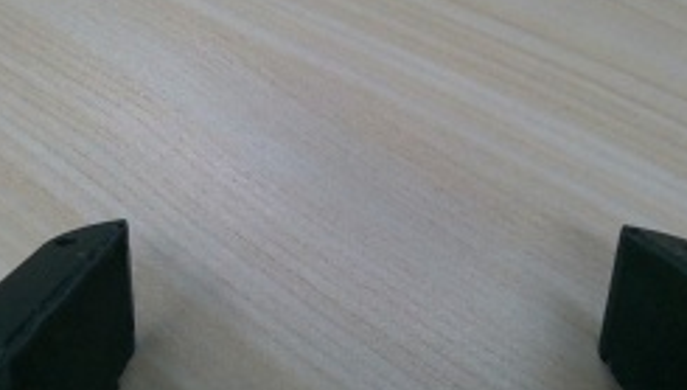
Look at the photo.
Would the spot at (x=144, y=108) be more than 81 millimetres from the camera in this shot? yes
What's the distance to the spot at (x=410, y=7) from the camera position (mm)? 147 millimetres
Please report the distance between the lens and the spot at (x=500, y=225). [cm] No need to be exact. 12 centimetres
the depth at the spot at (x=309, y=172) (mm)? 122 millimetres
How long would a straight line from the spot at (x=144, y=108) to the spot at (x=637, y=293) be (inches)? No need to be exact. 4 inches
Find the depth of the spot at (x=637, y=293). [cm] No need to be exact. 8 centimetres
